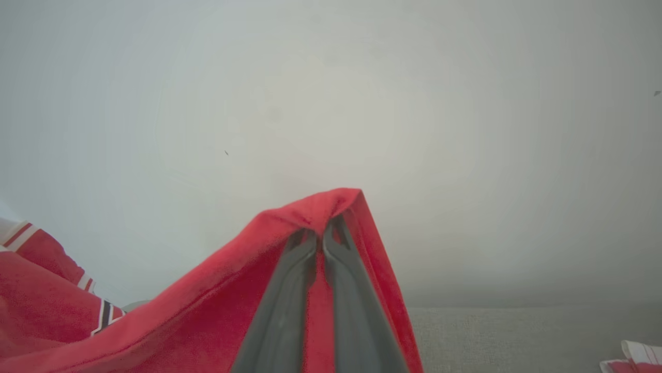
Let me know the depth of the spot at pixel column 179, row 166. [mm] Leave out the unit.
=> 506
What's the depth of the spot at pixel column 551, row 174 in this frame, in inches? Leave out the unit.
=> 13.0
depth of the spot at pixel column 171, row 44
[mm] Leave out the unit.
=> 391
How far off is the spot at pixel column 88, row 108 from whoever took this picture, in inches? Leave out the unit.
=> 19.6
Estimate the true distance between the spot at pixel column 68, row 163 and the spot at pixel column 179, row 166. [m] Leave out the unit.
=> 0.350
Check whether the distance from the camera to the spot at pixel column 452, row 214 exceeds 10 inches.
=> Yes
